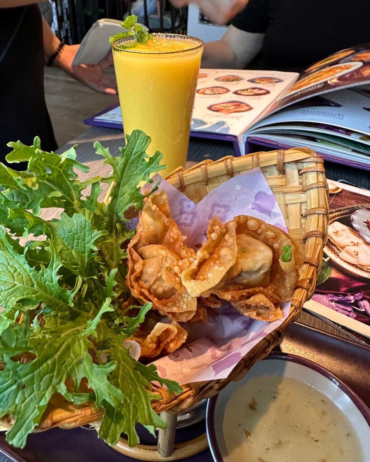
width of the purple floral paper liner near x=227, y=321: 14.0 cm
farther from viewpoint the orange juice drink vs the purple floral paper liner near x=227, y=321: the orange juice drink
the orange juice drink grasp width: 7.0 cm
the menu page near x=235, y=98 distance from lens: 66.8 cm
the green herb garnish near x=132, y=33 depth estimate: 50.8 cm
